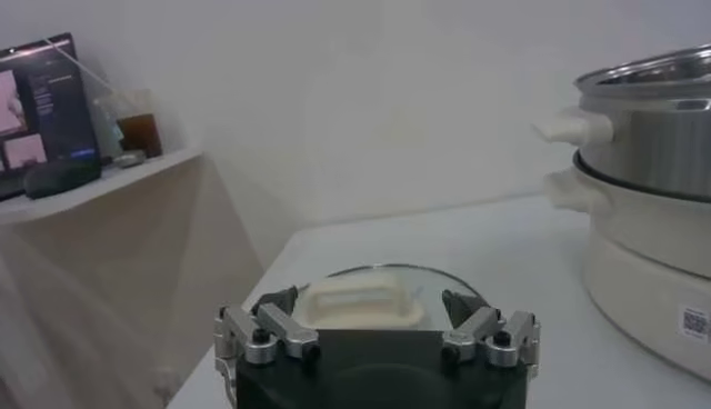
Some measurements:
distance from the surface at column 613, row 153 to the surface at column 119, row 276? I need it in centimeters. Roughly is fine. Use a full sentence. Going straight from the surface at column 613, row 153 to the surface at column 119, row 276 covers 103 cm.
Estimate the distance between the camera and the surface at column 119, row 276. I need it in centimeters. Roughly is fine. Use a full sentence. Seen from the camera, the surface at column 119, row 276 lies at a depth of 90 cm.
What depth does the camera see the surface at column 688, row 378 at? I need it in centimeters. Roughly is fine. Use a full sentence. The estimated depth of the surface at column 688, row 378 from the camera is 28 cm.
